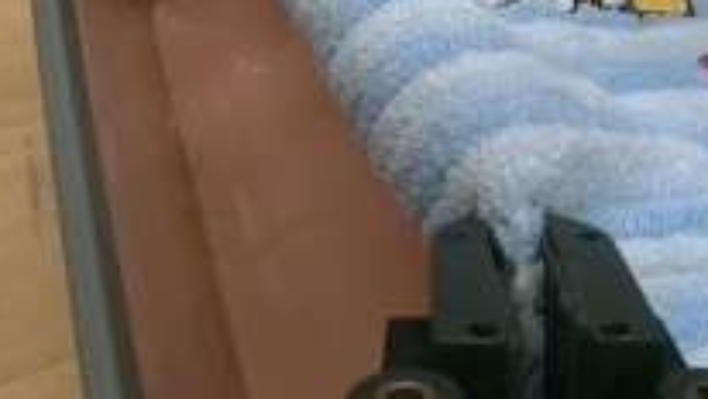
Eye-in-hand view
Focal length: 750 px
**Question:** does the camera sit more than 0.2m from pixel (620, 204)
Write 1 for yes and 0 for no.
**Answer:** 0

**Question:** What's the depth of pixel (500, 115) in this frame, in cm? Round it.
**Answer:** It's roughly 11cm from the lens.

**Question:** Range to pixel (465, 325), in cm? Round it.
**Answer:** Estimated at 8cm.

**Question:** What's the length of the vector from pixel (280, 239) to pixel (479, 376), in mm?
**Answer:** I'd say 144mm.

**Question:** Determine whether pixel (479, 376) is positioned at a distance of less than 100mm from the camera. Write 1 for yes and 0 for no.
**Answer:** 1

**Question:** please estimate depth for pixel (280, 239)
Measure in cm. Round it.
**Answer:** Close to 22cm.

